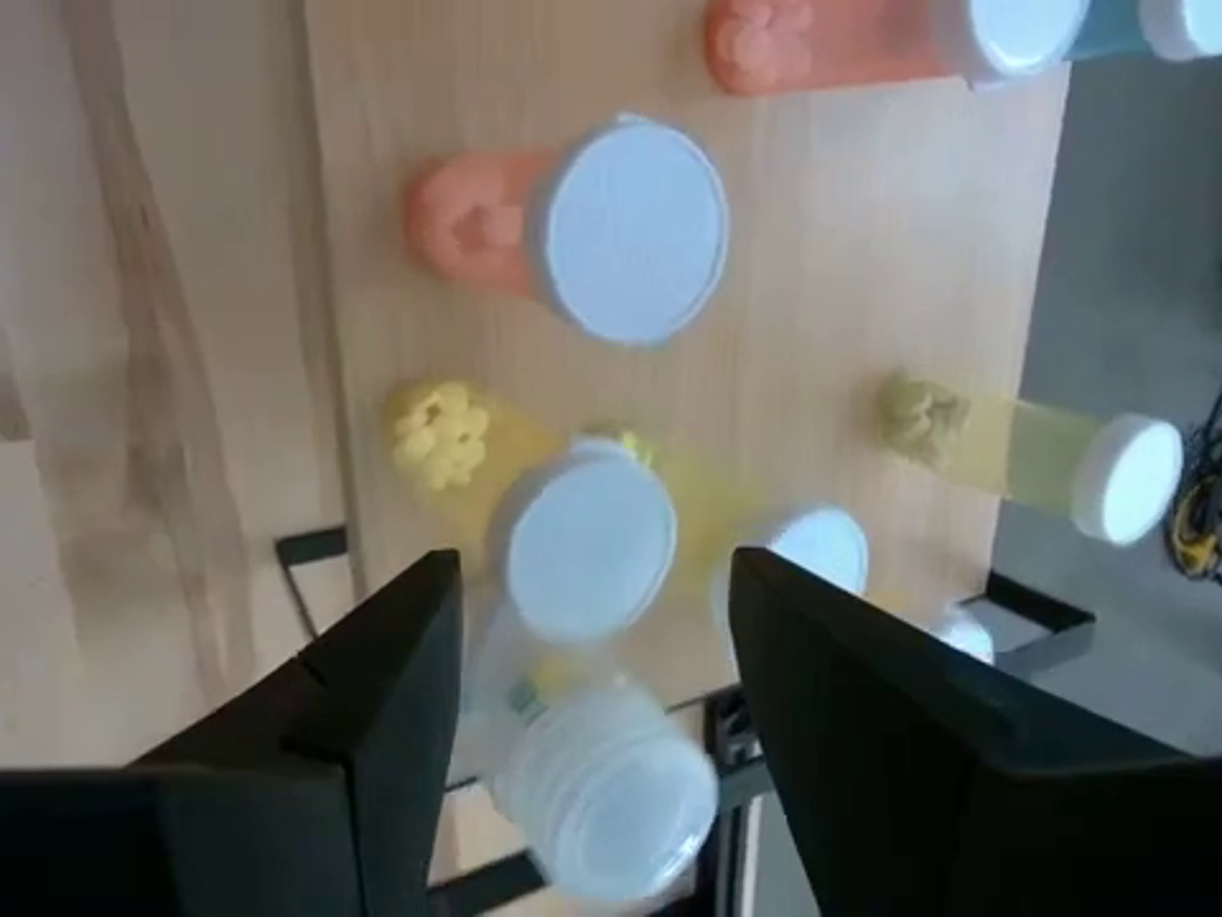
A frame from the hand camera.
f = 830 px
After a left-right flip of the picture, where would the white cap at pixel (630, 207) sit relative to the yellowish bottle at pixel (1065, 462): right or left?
right
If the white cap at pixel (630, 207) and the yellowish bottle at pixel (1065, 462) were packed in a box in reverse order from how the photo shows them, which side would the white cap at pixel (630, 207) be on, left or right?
right
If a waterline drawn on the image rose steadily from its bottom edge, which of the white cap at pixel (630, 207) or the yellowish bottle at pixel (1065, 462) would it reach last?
the white cap
